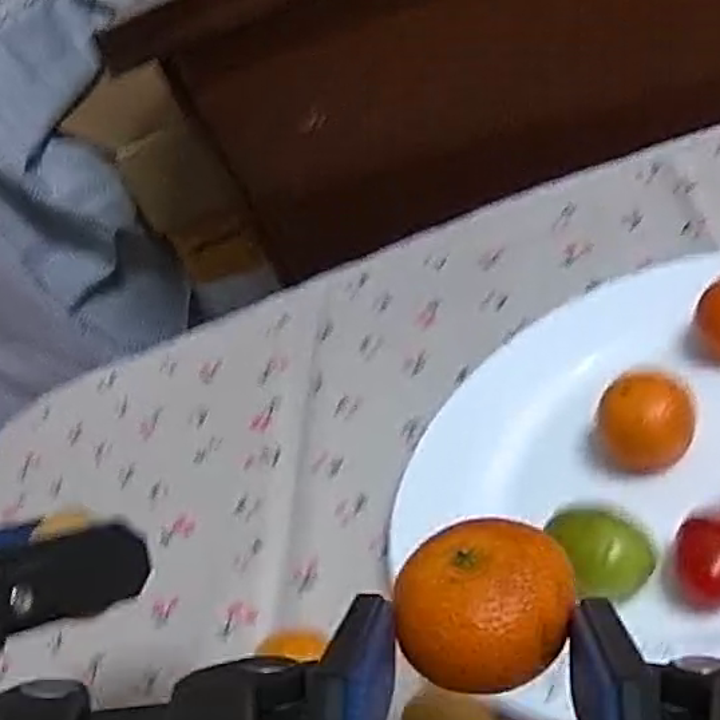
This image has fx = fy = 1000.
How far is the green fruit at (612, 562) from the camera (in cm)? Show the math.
True size ≈ 2.9 cm
Endpoints: (584, 507), (630, 596)
Size in the image = sqrt((630 - 584)^2 + (596 - 507)^2) = 100 px
Depth = focal length * true size / size in the image = 1000 * 2.9 / 100 = 29.0 cm
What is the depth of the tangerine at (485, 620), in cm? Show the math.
True size ≈ 2.6 cm
Endpoints: (485, 519), (485, 693)
Size in the image = 693 - 519 = 174 px
Depth = focal length * true size / size in the image = 1000 * 2.6 / 174 = 14.9 cm
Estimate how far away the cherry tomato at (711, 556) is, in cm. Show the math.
True size ≈ 2.6 cm
Endpoints: (711, 517), (711, 609)
Size in the image = 609 - 517 = 92 px
Depth = focal length * true size / size in the image = 1000 * 2.6 / 92 = 28.3 cm
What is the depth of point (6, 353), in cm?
70.9
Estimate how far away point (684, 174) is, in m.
0.456
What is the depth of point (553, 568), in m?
0.149
